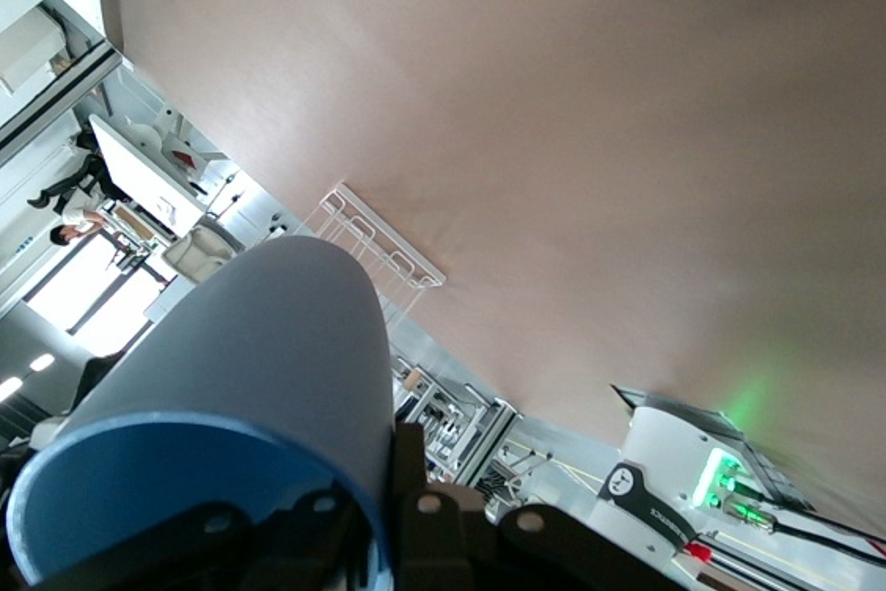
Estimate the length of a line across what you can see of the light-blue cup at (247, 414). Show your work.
True size ≈ 6.3 cm
Opposite edges: (81, 404), (391, 424)
Apparent size = √((391 - 81)² + (424 - 404)²) = 311 px
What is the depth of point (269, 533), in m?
0.113
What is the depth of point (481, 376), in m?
1.442
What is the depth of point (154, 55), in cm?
106.0
